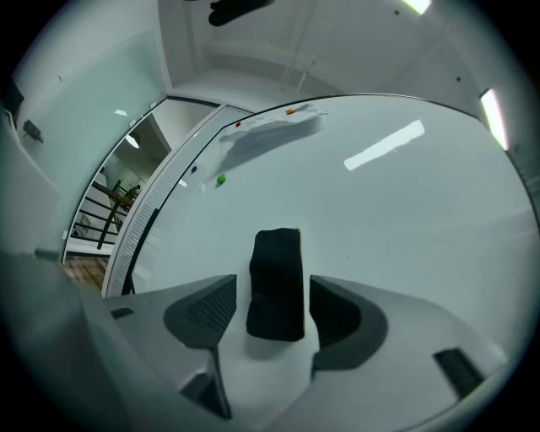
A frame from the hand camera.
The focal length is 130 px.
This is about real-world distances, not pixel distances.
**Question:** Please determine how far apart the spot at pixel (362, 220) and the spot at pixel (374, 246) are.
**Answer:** The spot at pixel (362, 220) and the spot at pixel (374, 246) are 3.3 cm apart.

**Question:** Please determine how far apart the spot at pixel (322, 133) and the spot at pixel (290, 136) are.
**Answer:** The spot at pixel (322, 133) and the spot at pixel (290, 136) are 7.8 cm apart.

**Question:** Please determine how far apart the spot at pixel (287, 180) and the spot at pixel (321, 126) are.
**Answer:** The spot at pixel (287, 180) and the spot at pixel (321, 126) are 18.0 cm apart.

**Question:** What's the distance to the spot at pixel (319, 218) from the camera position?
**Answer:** Relative to the camera, the spot at pixel (319, 218) sits at a depth of 15.7 cm.

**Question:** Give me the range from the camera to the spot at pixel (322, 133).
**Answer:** Relative to the camera, the spot at pixel (322, 133) sits at a depth of 23.9 cm.

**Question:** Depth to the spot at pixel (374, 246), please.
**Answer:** Seen from the camera, the spot at pixel (374, 246) lies at a depth of 11.2 cm.

